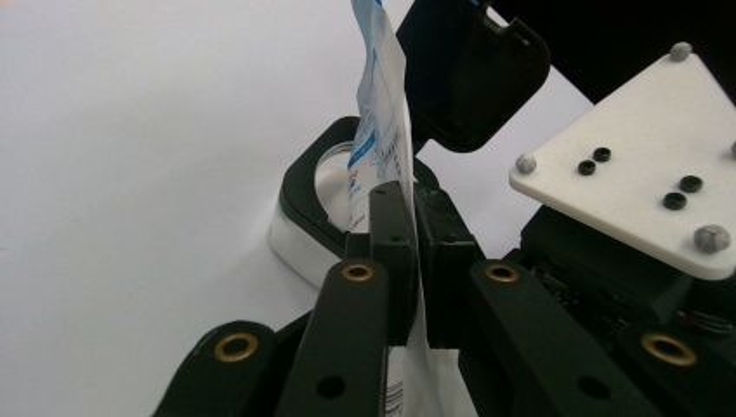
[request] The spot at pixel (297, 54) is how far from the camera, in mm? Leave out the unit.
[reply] 331
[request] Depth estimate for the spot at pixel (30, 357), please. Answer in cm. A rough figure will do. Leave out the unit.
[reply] 19
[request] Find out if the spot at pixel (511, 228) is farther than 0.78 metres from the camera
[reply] No.
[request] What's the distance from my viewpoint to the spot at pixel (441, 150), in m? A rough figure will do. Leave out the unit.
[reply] 0.34
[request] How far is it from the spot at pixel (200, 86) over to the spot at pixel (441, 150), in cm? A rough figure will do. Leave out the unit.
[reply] 21
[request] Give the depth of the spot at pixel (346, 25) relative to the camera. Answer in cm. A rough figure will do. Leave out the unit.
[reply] 37
